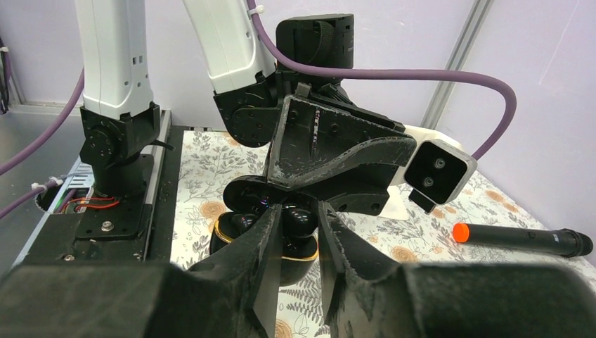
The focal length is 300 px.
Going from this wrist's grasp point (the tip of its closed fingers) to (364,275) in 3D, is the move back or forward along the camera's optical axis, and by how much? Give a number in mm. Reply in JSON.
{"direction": "back", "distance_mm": 87}

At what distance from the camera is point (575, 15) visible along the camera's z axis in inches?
22.23

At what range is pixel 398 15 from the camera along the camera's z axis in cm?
71.7

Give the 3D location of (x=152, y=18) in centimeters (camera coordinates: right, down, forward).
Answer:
(-29.9, -30.9, 60.5)

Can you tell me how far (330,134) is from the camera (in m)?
0.211

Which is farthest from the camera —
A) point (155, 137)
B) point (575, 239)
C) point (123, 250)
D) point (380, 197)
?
point (575, 239)

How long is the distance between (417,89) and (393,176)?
702 millimetres

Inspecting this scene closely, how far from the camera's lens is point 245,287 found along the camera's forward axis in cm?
6.5

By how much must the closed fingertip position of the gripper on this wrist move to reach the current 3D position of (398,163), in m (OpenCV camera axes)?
(0.072, -0.025, 0.073)

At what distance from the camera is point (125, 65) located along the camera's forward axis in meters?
0.333

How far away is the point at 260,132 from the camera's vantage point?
0.306 metres

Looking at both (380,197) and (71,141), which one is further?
(71,141)

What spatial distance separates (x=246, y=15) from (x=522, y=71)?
0.661 m

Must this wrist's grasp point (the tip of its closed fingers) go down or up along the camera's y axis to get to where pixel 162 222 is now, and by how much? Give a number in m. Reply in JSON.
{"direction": "down", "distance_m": 0.054}

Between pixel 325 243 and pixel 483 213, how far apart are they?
0.620 metres

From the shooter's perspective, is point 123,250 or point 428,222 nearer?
point 123,250

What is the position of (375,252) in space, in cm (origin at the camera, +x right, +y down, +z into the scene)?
(2.1, 2.3, 8.6)

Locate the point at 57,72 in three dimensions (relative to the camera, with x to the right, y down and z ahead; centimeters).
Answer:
(-49.7, -20.3, 61.3)

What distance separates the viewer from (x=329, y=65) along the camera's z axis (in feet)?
0.886

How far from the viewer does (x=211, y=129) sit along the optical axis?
71.6 centimetres

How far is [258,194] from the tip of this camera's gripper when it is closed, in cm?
2.5

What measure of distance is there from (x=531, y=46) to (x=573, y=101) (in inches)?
5.95

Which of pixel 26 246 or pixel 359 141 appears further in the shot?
pixel 26 246

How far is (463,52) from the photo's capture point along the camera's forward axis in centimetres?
79.1

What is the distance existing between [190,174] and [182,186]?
0.037 metres

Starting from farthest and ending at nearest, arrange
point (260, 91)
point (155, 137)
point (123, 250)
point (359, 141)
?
point (155, 137) → point (123, 250) → point (260, 91) → point (359, 141)

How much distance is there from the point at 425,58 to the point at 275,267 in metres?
0.830
